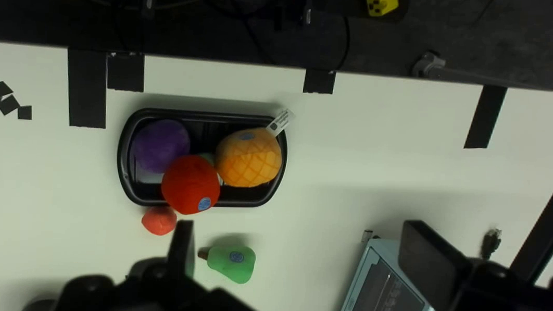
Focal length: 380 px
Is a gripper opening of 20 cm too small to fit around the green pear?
no
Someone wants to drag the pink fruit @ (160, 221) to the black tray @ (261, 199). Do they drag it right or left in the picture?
right
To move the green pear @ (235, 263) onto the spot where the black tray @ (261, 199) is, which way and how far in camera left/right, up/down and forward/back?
right 4.3 cm; up 10.8 cm; back 1.0 cm
